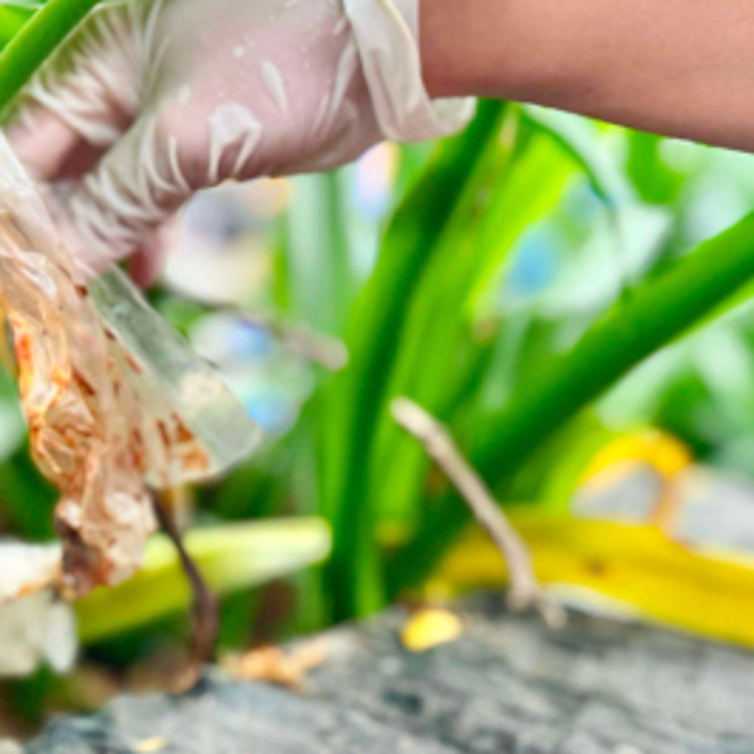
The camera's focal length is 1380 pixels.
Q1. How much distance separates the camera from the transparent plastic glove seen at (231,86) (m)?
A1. Relative to the camera, the transparent plastic glove seen at (231,86) sits at a depth of 0.448 metres.

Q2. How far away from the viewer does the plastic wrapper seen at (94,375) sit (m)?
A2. The camera sees the plastic wrapper seen at (94,375) at a depth of 0.458 metres.

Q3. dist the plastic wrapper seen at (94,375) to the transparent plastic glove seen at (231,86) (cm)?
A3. From the plastic wrapper seen at (94,375) to the transparent plastic glove seen at (231,86) it is 10.5 centimetres.

